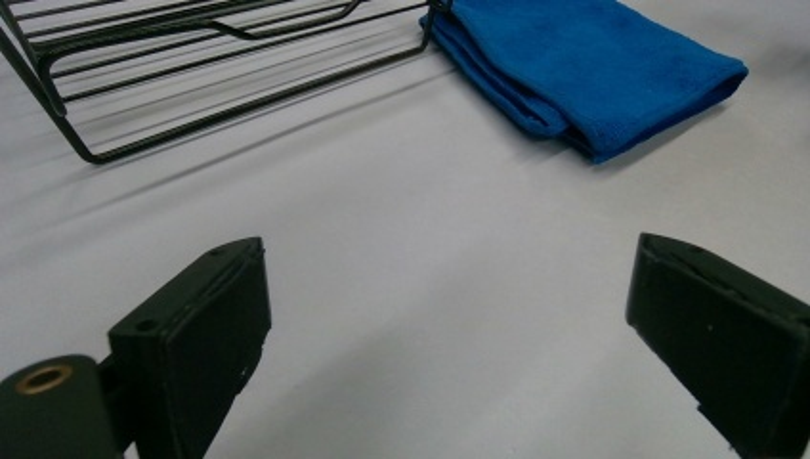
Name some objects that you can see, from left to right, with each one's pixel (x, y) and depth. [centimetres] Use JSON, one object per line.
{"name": "black wire rack", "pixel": [117, 79], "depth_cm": 22.2}
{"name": "blue cloth", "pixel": [602, 77], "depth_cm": 24.9}

